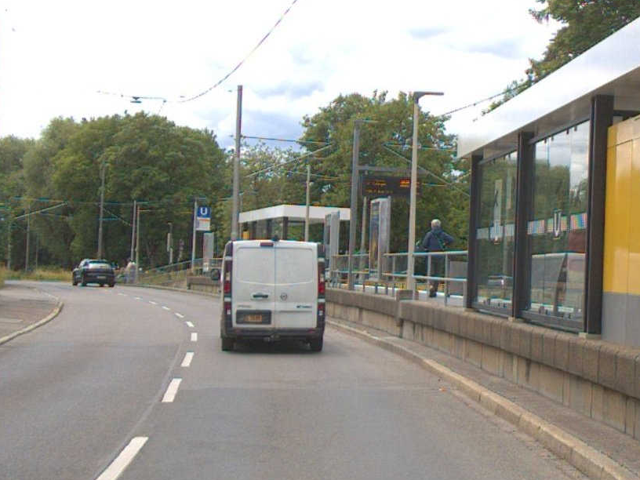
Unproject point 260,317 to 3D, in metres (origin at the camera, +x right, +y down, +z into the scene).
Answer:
(-1.00, 1.27, 21.87)

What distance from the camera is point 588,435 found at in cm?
1064

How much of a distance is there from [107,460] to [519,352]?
6479 millimetres

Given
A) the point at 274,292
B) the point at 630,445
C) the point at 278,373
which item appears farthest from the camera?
the point at 274,292

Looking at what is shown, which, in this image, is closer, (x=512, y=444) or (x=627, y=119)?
(x=512, y=444)

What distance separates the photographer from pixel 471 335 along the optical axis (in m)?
18.3

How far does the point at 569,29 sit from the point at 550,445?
128ft

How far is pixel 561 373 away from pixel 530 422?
140 centimetres

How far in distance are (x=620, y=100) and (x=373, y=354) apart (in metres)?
10.9

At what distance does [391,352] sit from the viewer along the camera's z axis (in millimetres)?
23457

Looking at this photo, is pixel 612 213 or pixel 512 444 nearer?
pixel 512 444

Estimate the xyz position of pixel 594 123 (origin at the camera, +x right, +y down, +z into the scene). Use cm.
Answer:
(277, -112, 1264)

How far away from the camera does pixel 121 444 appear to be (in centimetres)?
1117

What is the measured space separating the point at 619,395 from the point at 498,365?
18.9 feet

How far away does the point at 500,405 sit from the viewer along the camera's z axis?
544 inches

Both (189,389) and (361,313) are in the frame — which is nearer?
(189,389)

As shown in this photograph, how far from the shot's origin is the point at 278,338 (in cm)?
2191

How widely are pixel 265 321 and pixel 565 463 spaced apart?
40.3 ft

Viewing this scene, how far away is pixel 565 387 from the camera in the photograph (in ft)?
43.5

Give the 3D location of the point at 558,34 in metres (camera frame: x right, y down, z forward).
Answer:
(9.67, -7.93, 51.07)

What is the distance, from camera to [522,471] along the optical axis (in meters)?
9.80

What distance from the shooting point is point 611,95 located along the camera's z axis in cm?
1252

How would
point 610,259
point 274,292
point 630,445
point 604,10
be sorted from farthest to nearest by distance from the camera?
point 604,10 > point 274,292 > point 610,259 > point 630,445
